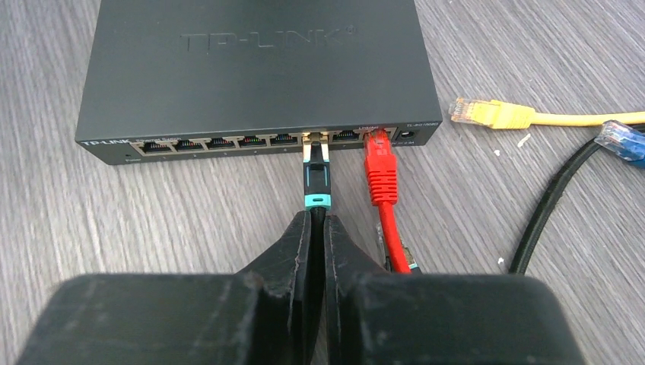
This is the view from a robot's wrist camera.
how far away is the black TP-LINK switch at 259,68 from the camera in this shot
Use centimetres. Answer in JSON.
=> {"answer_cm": 15.1}
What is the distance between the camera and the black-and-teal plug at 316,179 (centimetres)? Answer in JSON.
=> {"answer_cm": 14.5}
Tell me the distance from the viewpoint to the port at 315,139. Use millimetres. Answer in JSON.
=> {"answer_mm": 151}
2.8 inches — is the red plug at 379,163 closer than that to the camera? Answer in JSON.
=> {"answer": false}
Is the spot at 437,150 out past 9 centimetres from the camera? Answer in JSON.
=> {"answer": true}
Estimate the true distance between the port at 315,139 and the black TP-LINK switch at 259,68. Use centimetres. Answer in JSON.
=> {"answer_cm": 4.1}
